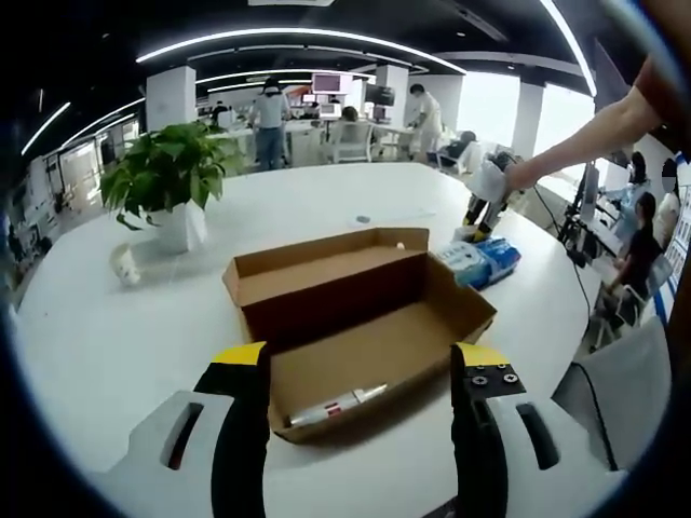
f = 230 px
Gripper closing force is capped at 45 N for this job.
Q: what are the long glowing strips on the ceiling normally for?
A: Lighting the room.
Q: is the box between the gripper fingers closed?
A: No, it's open.
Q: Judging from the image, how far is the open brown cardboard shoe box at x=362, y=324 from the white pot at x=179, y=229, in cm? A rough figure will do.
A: Roughly 45 cm in a straight line.
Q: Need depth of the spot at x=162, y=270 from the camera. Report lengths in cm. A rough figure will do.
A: Close to 38 cm.
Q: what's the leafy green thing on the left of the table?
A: A potted plant.
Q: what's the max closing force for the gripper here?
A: 45 N
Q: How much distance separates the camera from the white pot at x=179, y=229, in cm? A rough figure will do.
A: The camera is 41 cm from the white pot at x=179, y=229.
